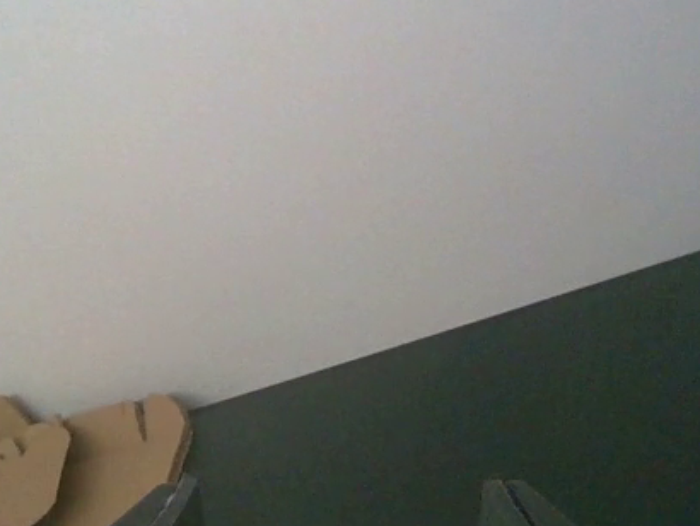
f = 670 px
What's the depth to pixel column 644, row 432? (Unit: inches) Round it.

Its depth is about 20 inches.

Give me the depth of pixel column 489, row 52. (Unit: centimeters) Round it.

I'd say 59 centimeters.

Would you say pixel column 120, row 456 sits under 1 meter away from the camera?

yes

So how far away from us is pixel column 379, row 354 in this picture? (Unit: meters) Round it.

I'd estimate 0.73 meters.

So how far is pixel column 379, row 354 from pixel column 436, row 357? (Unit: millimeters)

Close to 70 millimeters.

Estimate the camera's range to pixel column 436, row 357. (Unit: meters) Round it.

Looks like 0.69 meters.

